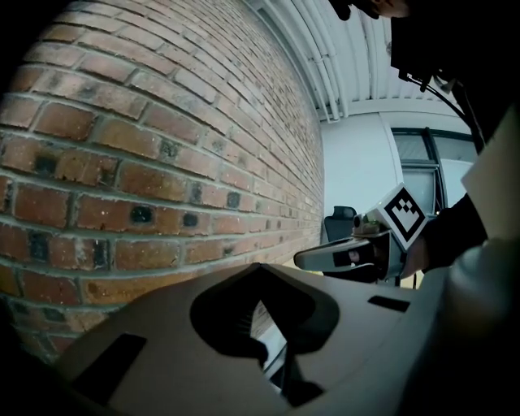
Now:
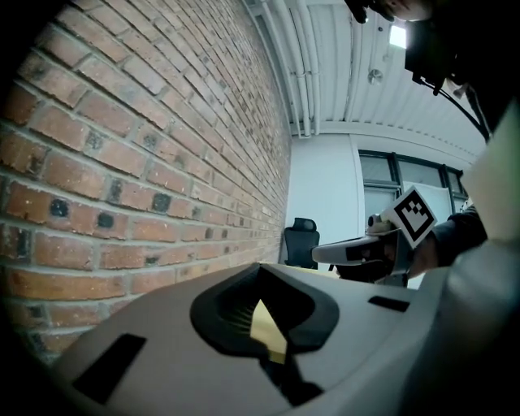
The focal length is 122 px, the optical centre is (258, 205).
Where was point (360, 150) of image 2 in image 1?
[393, 128]
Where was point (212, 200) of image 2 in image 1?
[268, 194]
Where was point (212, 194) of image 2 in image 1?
[268, 189]
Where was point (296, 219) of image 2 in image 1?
[336, 208]
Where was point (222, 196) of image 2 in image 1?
[275, 189]
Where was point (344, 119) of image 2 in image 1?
[370, 97]
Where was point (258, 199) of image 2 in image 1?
[301, 190]
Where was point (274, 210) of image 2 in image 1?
[314, 199]
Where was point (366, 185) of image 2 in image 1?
[403, 166]
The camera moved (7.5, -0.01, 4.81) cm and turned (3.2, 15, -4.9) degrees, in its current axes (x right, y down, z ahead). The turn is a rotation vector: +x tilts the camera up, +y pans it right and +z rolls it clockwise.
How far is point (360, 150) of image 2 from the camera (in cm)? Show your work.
Match in image 1: (393, 128)
Lens distortion: too large to triangulate
Estimated depth ≈ 188.3 cm
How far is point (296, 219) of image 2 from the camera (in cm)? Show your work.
Match in image 1: (336, 208)
Lens distortion: too large to triangulate
Estimated depth ≈ 158.9 cm
